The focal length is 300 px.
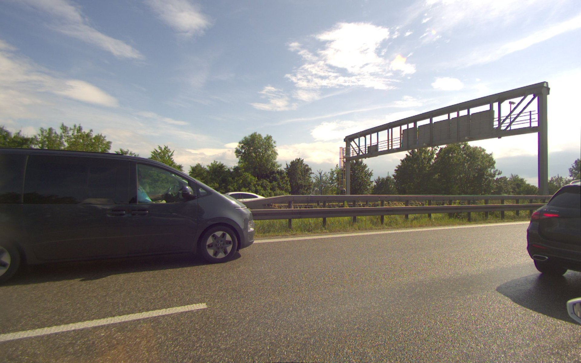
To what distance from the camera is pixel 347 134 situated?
3607cm

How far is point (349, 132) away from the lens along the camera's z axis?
118ft

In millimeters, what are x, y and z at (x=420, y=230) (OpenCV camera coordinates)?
(4193, 1473, 9785)

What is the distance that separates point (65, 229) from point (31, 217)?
45 cm

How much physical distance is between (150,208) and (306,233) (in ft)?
15.5

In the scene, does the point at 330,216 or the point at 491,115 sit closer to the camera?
the point at 330,216

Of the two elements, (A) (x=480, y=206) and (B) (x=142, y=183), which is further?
(A) (x=480, y=206)

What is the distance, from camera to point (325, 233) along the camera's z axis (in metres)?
8.86

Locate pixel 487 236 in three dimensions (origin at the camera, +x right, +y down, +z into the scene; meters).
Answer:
(5.72, 1.50, 8.77)

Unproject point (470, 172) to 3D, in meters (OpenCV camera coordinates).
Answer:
(31.17, -1.90, 52.31)

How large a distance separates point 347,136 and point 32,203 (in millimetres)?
34427

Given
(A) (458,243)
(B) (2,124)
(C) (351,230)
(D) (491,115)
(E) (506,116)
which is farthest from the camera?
(B) (2,124)

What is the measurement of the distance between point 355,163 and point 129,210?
163ft

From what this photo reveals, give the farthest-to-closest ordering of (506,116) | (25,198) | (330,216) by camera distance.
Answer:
(506,116) > (330,216) > (25,198)

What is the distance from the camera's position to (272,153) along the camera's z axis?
37.9 m

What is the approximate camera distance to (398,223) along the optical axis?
11215 millimetres

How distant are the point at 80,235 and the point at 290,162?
46434mm

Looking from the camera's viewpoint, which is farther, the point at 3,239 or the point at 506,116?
the point at 506,116

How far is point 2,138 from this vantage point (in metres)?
26.1

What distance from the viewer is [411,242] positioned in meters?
7.76

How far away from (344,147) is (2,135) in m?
33.7

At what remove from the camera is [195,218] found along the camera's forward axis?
17.9 feet

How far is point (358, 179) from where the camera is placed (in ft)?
170
